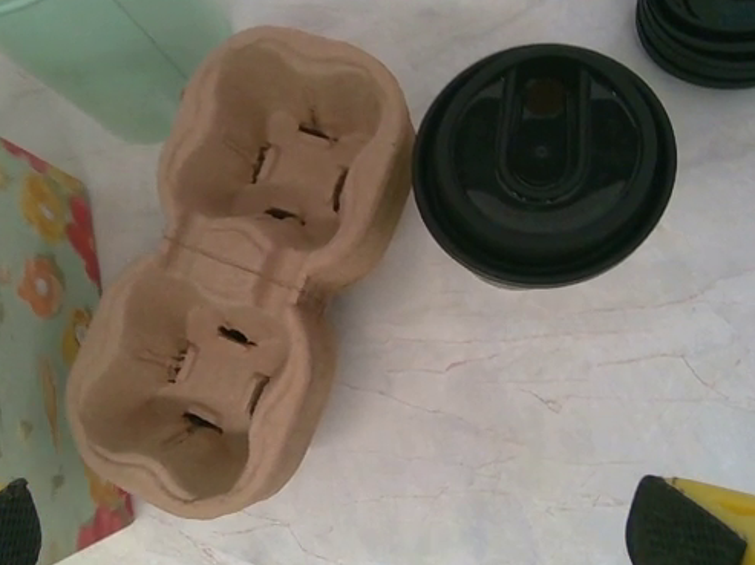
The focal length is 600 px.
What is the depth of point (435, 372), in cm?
31.6
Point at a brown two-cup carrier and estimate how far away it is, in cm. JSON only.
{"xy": [245, 329], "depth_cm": 27.7}
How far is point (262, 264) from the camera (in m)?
0.253
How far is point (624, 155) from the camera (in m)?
0.196
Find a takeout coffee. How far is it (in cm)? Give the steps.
Position in the image: (542, 169)
Opposite edges: (414, 166), (674, 166)
Size in pixels = 674 - 414 = 260 px
Real size ~ 8.7 cm
Depth = focal length * real size / size in pixels = 600 * 8.7 / 260 = 20.1 cm
